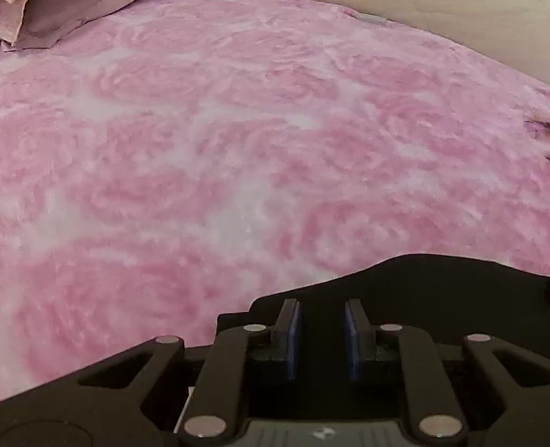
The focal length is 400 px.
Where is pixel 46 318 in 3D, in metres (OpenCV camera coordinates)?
(-0.109, 0.044, 0.164)

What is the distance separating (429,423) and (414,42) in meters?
0.513

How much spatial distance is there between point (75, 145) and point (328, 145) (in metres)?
0.184

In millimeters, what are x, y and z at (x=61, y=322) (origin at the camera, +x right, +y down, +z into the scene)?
(-100, 45, 164)

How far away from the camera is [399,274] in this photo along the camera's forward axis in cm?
17.5

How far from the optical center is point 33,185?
22.7 centimetres

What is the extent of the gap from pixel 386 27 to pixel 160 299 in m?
0.490

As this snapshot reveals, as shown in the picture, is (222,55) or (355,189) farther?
(222,55)

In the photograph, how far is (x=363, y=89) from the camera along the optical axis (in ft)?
1.151

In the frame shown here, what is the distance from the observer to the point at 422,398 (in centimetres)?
6.7

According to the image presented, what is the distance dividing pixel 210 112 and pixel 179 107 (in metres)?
0.027

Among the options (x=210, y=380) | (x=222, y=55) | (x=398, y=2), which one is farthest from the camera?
(x=398, y=2)

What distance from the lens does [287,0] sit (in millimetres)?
553

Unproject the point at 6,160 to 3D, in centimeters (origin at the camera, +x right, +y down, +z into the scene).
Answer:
(-19.8, -4.4, 24.2)

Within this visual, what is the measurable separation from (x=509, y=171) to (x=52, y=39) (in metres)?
0.513

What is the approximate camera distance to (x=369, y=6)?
55.0cm

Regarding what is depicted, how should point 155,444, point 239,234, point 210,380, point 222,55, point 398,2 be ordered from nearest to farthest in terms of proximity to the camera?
point 155,444, point 210,380, point 239,234, point 222,55, point 398,2

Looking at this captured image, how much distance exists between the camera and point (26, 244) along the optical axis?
193 millimetres

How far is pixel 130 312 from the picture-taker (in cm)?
17.3

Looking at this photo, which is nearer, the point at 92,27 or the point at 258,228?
the point at 258,228

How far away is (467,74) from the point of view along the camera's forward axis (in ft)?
1.336

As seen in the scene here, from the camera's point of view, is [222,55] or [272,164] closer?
[272,164]

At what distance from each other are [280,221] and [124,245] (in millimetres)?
86
